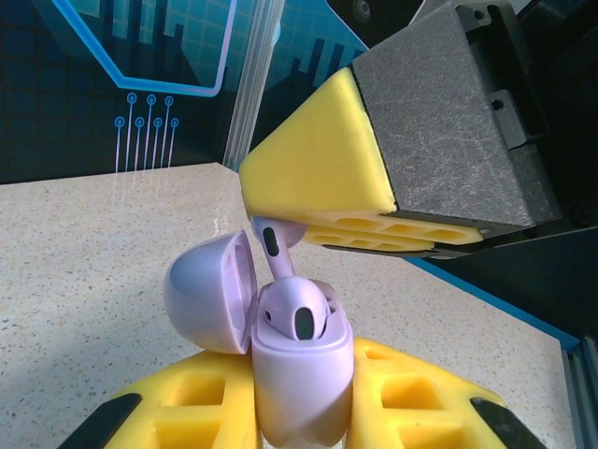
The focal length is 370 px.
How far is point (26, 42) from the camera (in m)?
0.44
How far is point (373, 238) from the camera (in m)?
0.11
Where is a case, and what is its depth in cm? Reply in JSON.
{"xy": [302, 388], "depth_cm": 6.6}
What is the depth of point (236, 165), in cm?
82.8
